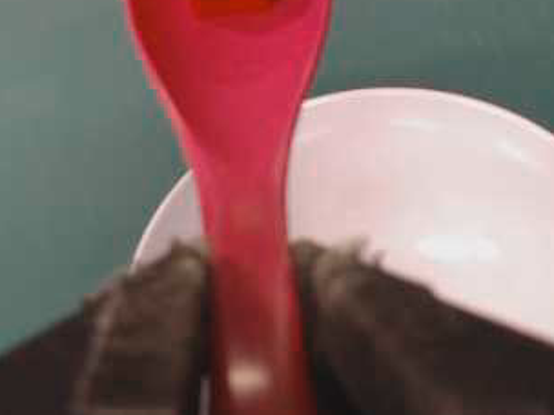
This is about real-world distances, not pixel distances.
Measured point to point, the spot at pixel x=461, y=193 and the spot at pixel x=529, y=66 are 80 mm apart.
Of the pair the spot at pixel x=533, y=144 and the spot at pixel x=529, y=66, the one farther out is the spot at pixel x=529, y=66.
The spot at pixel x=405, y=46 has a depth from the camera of 453 mm.
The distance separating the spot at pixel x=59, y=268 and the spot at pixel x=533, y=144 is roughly 172 mm.
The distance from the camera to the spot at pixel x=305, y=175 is 386 mm.
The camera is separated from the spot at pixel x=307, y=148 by 380 mm.
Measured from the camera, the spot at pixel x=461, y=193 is 388 mm away.
